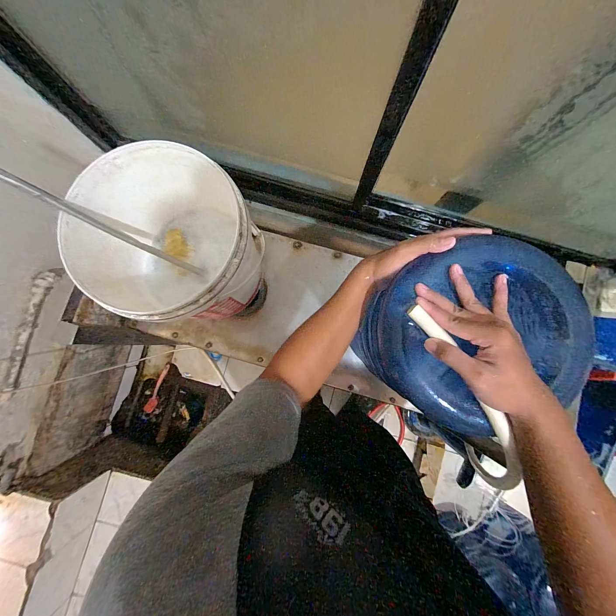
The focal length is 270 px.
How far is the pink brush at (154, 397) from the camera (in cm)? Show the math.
Edge pixels: (170, 364), (145, 413)
Physical size across the line of sight ≈ 30.0 cm
Apparent size = √((170 − 145)² + (413 − 364)²) = 55 px
Depth = focal length × physical size ÷ apparent size = 270 × 30.0 ÷ 55 = 147.3 cm
